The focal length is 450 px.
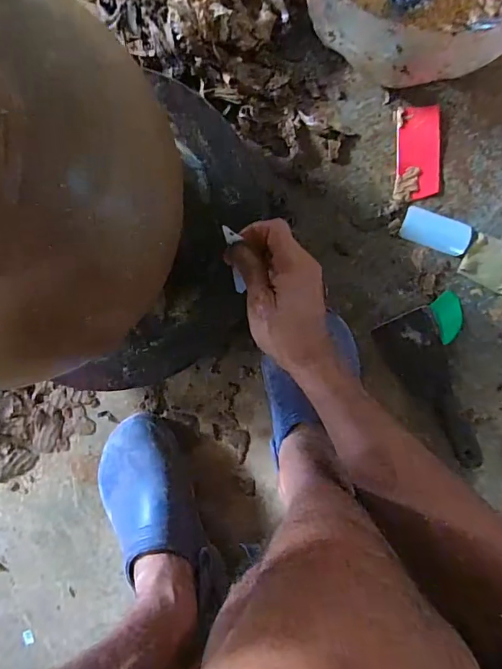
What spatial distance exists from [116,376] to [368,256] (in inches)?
12.80

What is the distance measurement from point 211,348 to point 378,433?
23.9 centimetres

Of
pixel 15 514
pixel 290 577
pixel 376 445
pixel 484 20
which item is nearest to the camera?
pixel 290 577

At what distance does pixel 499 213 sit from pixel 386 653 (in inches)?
20.17

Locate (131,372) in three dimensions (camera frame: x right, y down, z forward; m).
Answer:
(-0.131, 0.039, 0.478)

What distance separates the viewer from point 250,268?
40.3 centimetres

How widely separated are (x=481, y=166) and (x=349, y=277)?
0.197 meters

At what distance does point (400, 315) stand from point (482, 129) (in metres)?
0.236

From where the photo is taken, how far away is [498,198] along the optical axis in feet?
1.751

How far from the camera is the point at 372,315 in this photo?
552 millimetres

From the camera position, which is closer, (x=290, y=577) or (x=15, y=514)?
(x=290, y=577)

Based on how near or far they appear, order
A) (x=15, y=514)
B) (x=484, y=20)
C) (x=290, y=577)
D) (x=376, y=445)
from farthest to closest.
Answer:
(x=15, y=514), (x=484, y=20), (x=376, y=445), (x=290, y=577)

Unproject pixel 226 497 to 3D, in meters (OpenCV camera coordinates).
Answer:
(-0.033, 0.194, 0.564)

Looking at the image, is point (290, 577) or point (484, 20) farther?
point (484, 20)

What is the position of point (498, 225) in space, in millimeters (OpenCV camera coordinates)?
(287, -132, 539)

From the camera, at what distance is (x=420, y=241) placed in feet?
1.751

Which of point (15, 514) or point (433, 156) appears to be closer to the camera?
point (433, 156)

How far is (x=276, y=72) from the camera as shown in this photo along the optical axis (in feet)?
1.652

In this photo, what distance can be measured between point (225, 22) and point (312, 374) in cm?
38.8

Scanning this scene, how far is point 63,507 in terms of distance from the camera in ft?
1.935

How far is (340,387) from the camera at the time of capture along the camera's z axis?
1.317ft

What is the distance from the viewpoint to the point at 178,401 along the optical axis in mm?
567

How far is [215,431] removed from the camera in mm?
569
